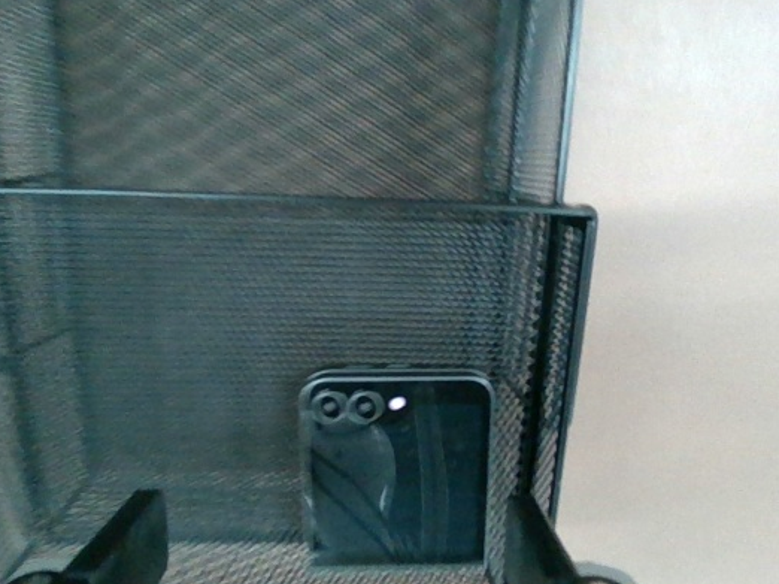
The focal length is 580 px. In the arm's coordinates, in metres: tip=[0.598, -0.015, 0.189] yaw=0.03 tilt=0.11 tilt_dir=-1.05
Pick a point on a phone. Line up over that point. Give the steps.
Phone: at (394, 436)
Going straight down, the gripper lands at: (342, 431)
Gap right in the image ~ 0.020 m
Gap up in the image ~ -0.003 m
Image right, in the arm's axes = (cos(yaw), sin(yaw)) = (cos(0.03), sin(0.03)) = (1.000, 0.030)
Image up, in the arm's axes = (-sin(yaw), cos(yaw)) = (-0.030, 1.000)
Move = gap right * image right + gap up * image up = 0.020 * (1.000, 0.030) + (-0.003) * (-0.030, 1.000) = (0.020, -0.002) m
Goal = tip + move = (0.598, -0.015) + (0.020, -0.002) = (0.618, -0.017) m
Distance to move = sqrt(0.020**2 + (-0.002)**2) = 0.02010 m
Lined up before the move (within 0.02 m)? 0.02010 >= 0.02, so no
